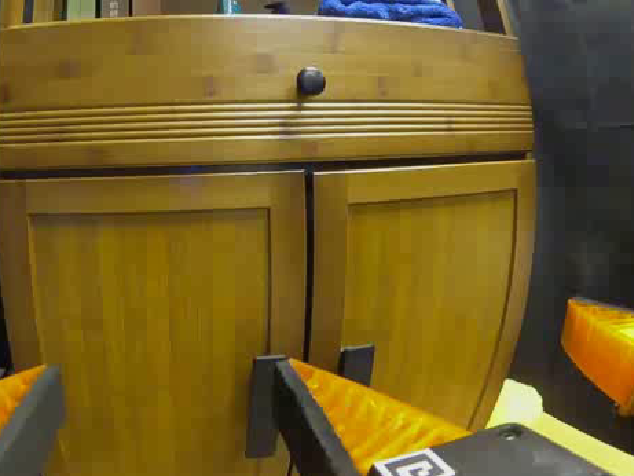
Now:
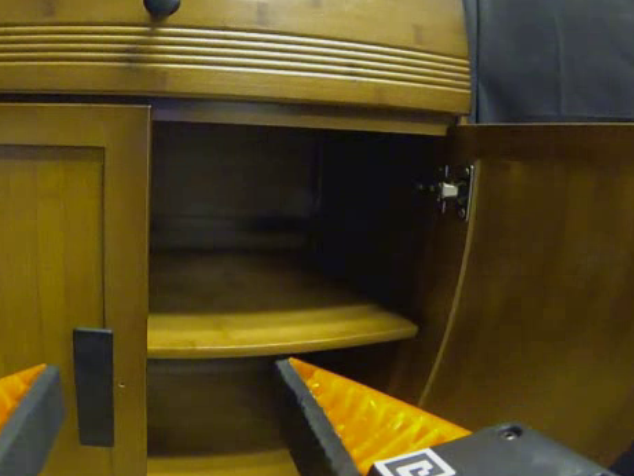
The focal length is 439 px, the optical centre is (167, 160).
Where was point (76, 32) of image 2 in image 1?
[237, 109]
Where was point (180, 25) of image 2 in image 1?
[322, 100]
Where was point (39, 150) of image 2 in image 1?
[213, 214]
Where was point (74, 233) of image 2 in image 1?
[246, 281]
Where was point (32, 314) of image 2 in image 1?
[205, 354]
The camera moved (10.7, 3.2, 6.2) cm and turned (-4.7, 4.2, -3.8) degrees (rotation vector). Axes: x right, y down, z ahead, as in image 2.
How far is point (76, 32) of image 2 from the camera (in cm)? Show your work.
Match in image 1: (237, 109)
Lens distortion: too large to triangulate
Depth by eye ≈ 31.5 cm
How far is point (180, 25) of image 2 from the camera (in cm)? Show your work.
Match in image 1: (322, 100)
Lens distortion: too large to triangulate
Depth by eye ≈ 31.9 cm
